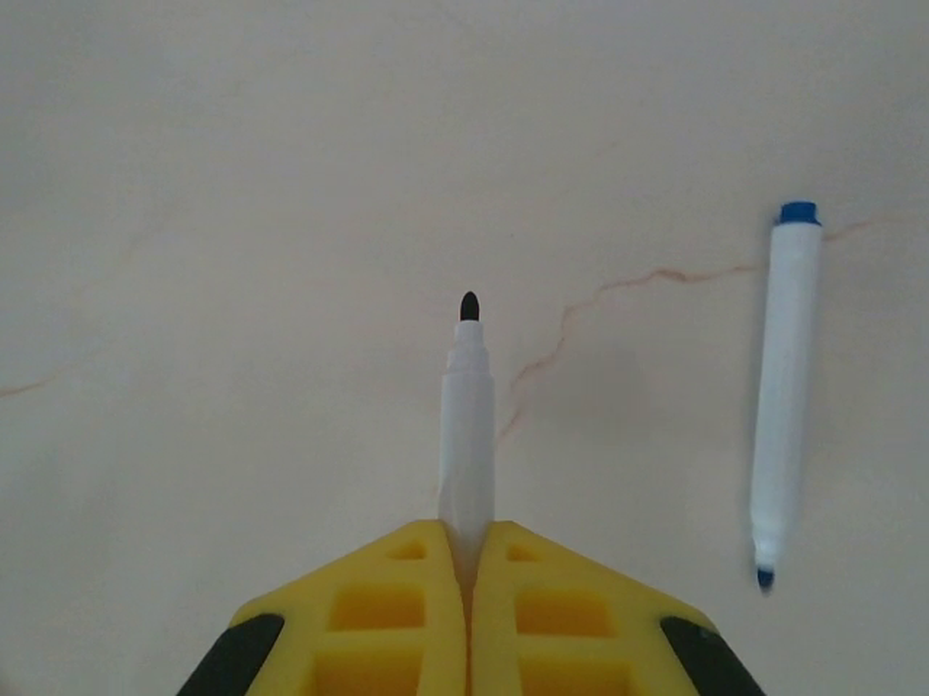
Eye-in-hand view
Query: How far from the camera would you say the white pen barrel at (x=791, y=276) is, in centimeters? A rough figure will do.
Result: Depth: 13 cm.
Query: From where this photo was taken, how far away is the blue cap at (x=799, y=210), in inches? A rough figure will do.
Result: 5 in from the camera.
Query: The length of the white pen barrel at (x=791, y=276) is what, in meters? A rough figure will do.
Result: Estimated 0.08 m.
